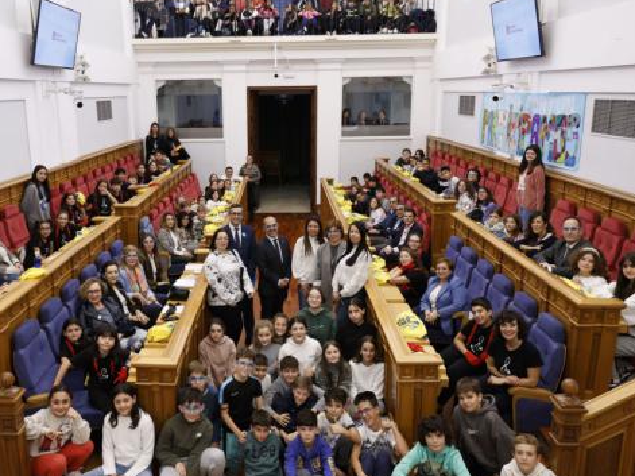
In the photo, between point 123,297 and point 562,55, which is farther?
point 562,55

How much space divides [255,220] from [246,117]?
2.96 m

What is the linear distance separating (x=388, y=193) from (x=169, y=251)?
520 cm

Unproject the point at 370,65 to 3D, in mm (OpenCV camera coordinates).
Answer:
(1262, -4167, 14231)

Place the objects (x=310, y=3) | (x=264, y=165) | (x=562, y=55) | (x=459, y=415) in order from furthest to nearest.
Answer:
(x=264, y=165) > (x=310, y=3) > (x=562, y=55) > (x=459, y=415)

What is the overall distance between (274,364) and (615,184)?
4724 mm

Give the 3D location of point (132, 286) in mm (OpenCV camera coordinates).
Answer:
(-1953, 512, 6162)

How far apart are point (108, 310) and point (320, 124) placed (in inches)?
398

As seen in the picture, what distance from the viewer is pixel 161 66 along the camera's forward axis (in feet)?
46.1

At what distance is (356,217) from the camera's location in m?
8.95

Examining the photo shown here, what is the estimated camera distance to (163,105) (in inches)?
578

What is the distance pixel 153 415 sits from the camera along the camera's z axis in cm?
420

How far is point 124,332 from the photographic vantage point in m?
5.41

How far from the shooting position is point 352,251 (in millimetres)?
6003

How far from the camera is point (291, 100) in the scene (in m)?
18.2

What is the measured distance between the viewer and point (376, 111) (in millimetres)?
14890

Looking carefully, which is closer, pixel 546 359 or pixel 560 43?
pixel 546 359

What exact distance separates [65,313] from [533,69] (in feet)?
24.1

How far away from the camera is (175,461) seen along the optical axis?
13.1 feet

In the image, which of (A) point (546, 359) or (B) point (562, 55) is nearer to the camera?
(A) point (546, 359)

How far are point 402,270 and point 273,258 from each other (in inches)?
58.5

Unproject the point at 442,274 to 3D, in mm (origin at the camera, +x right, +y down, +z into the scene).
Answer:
(1255, 364, 5967)

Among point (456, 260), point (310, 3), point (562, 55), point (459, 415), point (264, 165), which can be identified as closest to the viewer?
point (459, 415)
